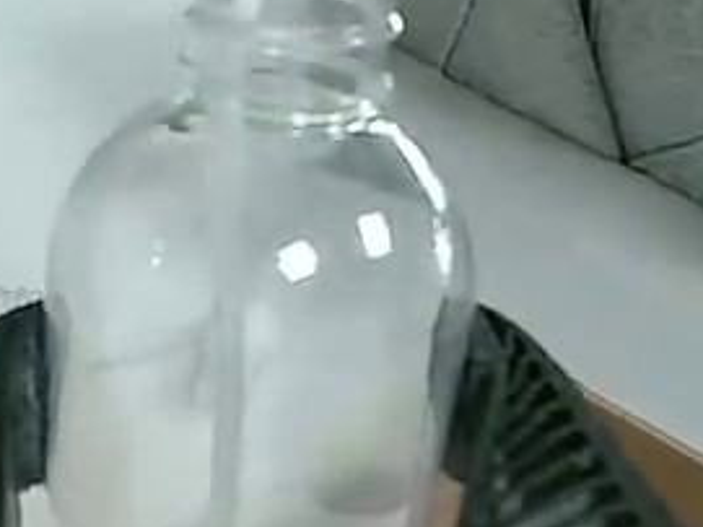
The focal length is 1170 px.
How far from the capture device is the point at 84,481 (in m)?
0.124

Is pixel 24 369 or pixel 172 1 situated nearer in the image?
pixel 24 369

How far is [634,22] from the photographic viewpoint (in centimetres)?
44.4

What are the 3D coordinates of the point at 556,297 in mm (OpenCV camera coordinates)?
(73, 12, 426)

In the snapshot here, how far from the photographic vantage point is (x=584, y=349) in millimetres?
404

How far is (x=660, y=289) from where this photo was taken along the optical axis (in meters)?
0.446

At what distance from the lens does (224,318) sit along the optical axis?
0.113 m

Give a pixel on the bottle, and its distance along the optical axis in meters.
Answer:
[255,294], 0.112 meters

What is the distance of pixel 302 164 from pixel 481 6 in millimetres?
412

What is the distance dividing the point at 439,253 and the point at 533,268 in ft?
1.065

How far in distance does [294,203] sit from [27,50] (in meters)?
0.398

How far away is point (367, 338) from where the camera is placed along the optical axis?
115 millimetres

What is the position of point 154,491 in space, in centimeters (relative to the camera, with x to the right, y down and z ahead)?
(-2.0, 2.4, 12.2)

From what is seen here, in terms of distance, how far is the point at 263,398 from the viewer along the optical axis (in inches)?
4.59

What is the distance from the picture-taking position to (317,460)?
12.1 cm

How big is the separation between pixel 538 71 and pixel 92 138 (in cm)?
19.4

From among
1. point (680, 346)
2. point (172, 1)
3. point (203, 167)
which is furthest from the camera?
point (172, 1)
